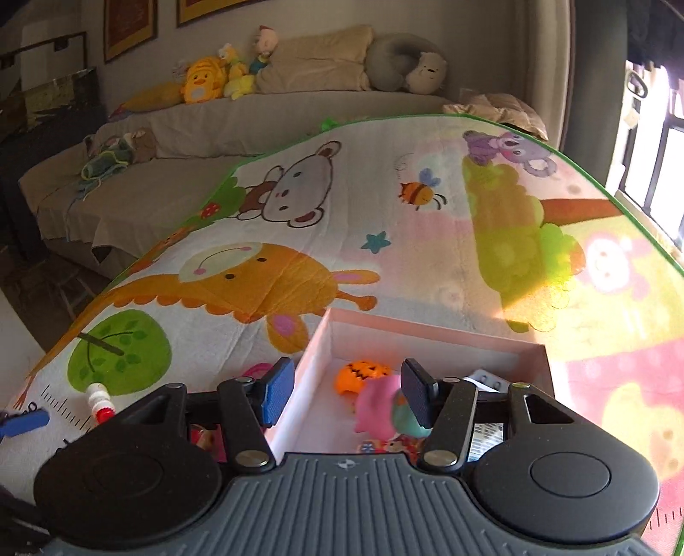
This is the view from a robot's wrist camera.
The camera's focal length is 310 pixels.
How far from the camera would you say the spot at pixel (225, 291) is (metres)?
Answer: Somewhere near 0.391m.
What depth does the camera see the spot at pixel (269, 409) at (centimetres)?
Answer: 9.5cm.
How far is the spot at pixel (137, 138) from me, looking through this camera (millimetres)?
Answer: Its depth is about 1298mm.
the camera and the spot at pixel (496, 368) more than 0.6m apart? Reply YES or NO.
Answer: NO
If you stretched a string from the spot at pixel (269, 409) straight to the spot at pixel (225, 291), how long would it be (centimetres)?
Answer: Around 32.7cm, point to point.
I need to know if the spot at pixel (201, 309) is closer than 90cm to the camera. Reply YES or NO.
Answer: YES
